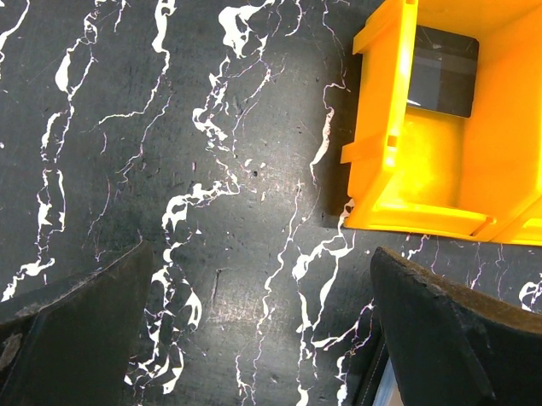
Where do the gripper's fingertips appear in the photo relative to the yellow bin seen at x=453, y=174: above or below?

below

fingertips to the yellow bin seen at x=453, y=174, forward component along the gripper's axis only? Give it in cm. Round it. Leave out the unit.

14

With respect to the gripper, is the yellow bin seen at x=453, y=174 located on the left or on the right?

right

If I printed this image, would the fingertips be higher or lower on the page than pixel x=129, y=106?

lower

